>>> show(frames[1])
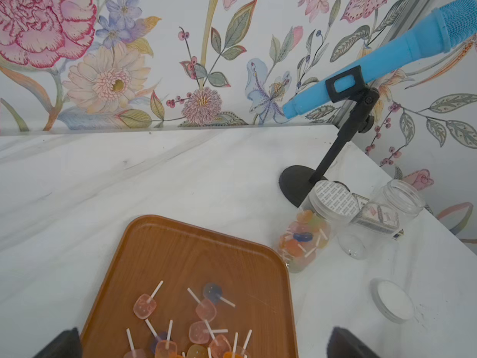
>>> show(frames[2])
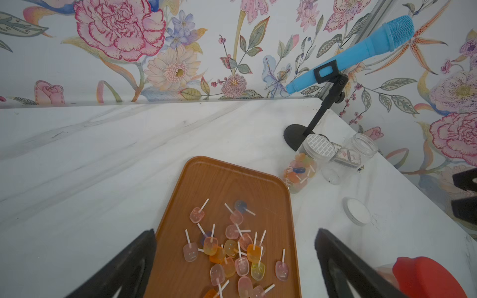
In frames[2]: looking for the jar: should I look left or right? right
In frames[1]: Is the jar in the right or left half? right
